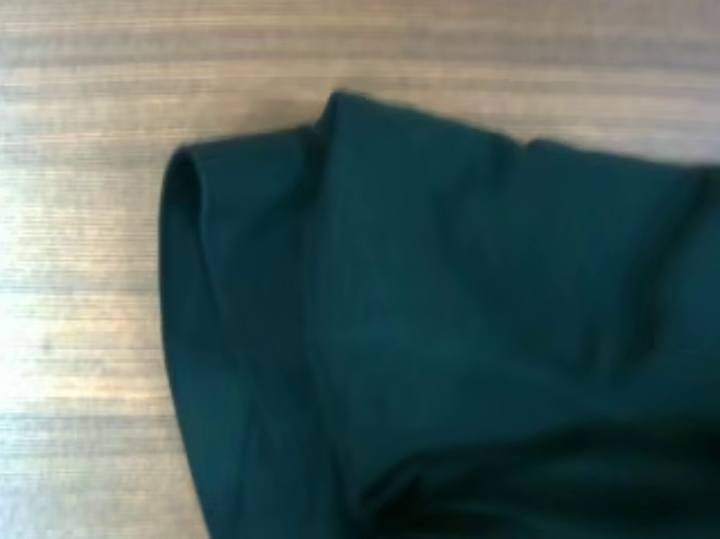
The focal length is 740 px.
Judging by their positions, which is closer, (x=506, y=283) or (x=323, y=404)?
(x=323, y=404)

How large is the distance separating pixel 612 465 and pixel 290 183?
0.18 meters

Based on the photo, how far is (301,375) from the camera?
30.0 cm

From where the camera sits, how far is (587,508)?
331 millimetres

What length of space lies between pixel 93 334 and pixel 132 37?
0.406 ft

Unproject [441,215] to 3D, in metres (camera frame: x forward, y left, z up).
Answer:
(0.316, -0.032, 0.022)

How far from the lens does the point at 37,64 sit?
287mm

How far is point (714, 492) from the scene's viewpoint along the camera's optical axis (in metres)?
0.34

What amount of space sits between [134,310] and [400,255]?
0.11 m

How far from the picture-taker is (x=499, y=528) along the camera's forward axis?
1.034 feet

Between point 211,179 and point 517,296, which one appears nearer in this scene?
point 211,179

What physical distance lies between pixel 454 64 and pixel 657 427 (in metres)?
0.18

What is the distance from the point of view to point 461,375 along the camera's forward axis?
31.0 centimetres

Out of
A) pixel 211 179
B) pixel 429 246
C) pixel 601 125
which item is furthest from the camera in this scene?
pixel 601 125

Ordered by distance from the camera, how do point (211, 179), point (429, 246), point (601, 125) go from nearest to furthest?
point (211, 179), point (429, 246), point (601, 125)

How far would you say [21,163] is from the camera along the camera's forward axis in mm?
284

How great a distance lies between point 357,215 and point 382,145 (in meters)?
0.03

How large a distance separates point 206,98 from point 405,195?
91 millimetres

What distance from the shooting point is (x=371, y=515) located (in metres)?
0.30

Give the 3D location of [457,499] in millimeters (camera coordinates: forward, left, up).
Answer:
(312, -39, -96)

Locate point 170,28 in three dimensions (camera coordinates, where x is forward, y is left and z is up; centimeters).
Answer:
(30.1, 7.8, 10.0)

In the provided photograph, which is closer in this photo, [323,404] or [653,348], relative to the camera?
[323,404]

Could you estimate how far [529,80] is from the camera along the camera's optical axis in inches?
13.22
